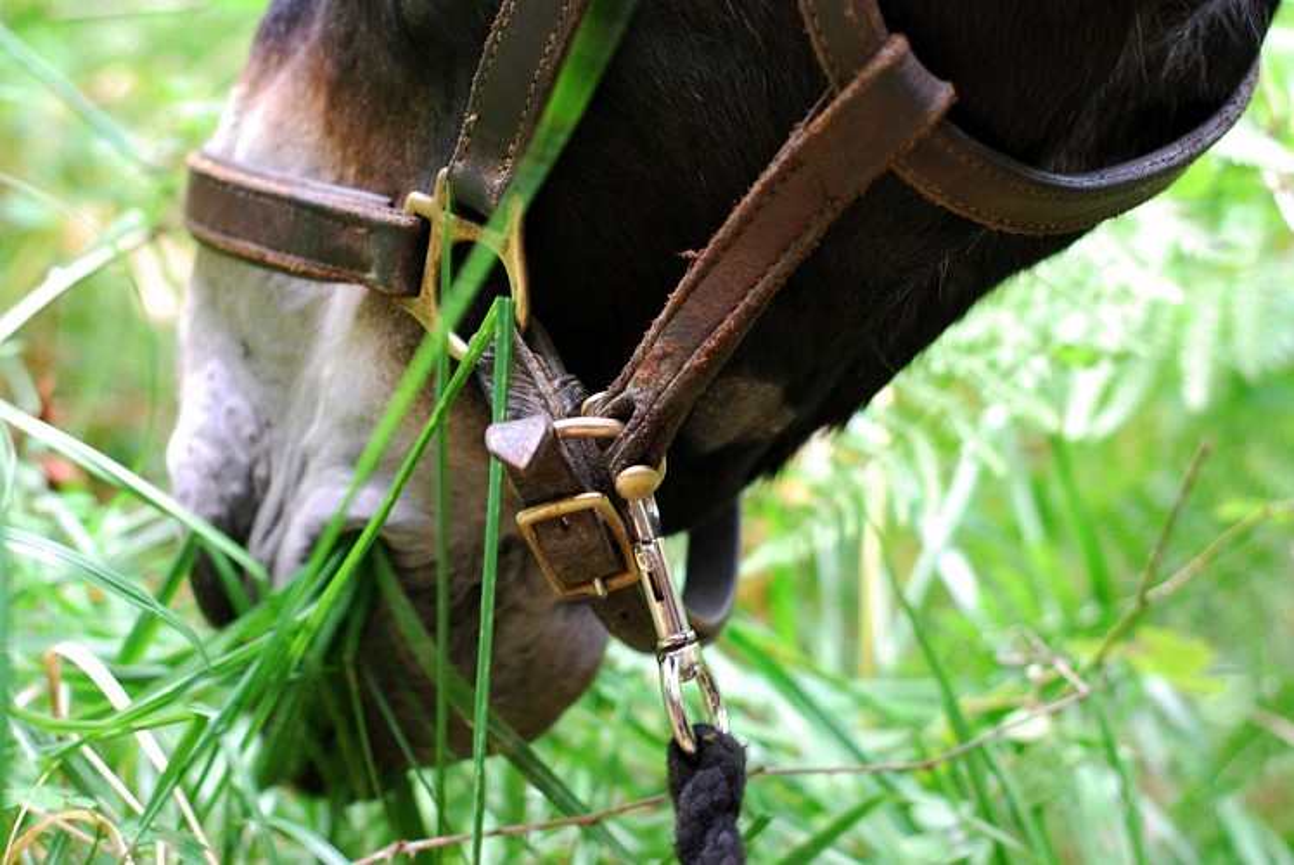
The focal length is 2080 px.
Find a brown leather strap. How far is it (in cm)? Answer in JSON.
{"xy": [767, 244], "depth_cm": 66.2}
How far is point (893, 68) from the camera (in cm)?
62.9
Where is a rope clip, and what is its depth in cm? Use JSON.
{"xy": [668, 611], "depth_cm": 70.1}
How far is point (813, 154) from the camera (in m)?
0.648
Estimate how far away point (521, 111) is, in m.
0.679
